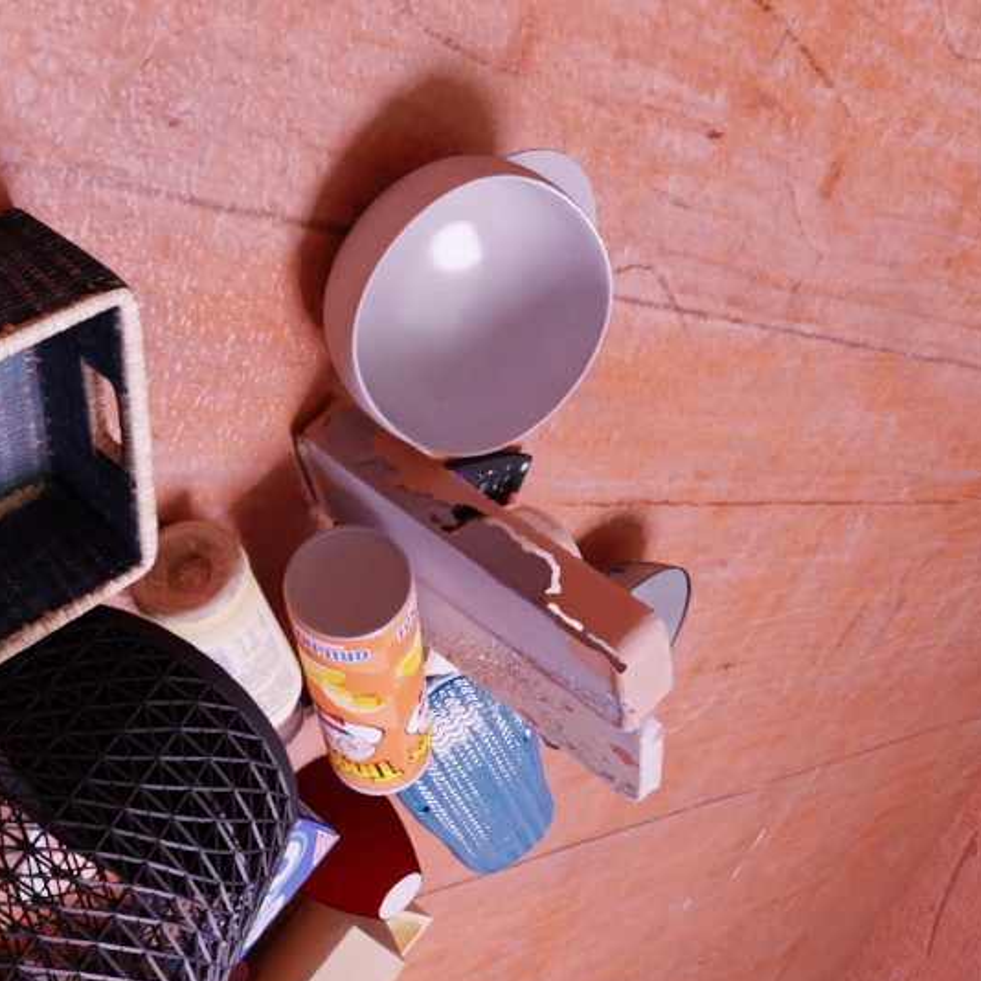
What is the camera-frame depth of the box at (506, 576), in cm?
82.8
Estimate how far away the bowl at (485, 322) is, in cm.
77.7
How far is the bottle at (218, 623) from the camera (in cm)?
84.1
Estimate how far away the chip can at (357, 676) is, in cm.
89.2
